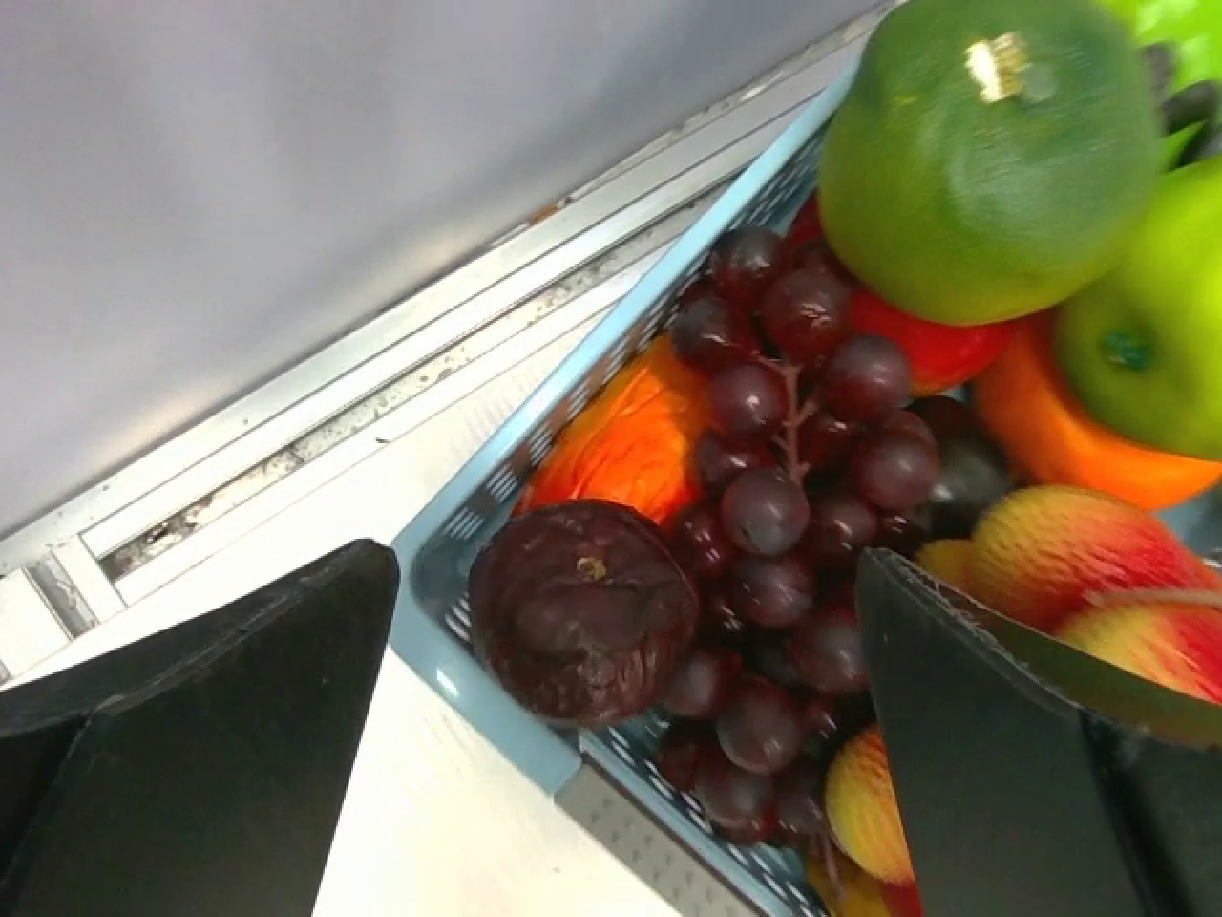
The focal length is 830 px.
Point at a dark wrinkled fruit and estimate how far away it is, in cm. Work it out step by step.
Position in the image: (585, 608)
Opposite edges: (492, 542), (671, 677)
Size in the image = sqrt((671 - 492)^2 + (677 - 542)^2) = 224 px
Actual size ≈ 5.0 cm
Depth = focal length * actual size / size in the image = 830 * 5.0 / 224 = 18.5 cm
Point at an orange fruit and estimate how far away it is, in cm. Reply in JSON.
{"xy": [625, 436], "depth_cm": 21.9}
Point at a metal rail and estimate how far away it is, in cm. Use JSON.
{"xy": [323, 459], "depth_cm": 28.2}
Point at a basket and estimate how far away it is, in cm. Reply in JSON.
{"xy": [484, 640], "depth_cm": 17.9}
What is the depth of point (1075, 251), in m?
0.170
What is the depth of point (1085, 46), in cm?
16.2
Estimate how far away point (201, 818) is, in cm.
8.7
